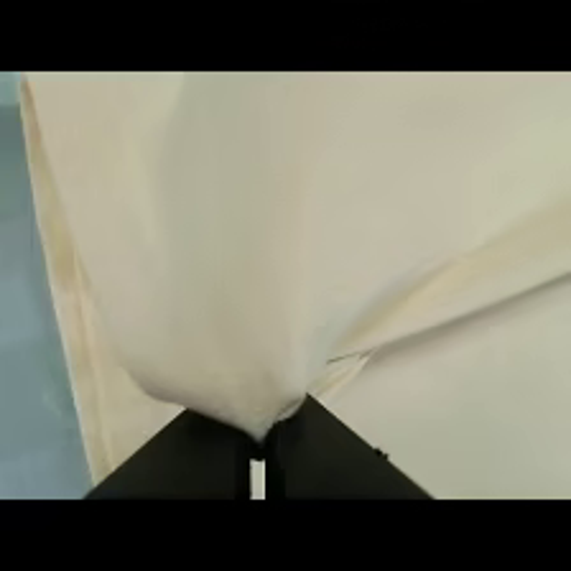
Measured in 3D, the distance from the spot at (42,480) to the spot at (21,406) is 29 millimetres.
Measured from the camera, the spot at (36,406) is 205 millimetres away.
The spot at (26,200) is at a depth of 187 millimetres.
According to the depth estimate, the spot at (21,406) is 203 millimetres from the camera.
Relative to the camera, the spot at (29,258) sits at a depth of 191 millimetres.
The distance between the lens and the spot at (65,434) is 210 millimetres.
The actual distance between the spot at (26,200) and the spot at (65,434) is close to 80 millimetres.
